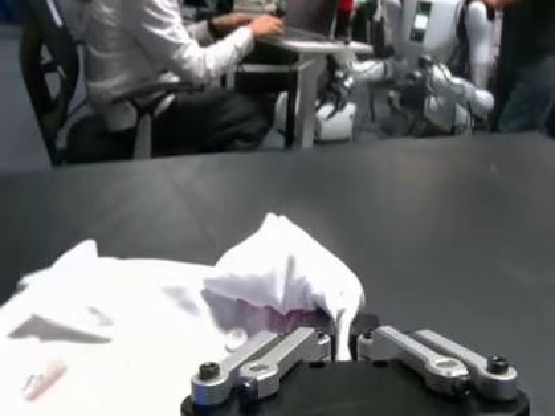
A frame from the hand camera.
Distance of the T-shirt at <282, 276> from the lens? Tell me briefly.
Estimated at 10.7 in.
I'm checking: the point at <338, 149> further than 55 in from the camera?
no
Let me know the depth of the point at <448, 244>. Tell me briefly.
About 15.8 in.
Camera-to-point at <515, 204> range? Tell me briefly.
Roughly 18.9 in.
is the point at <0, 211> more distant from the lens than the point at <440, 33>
no
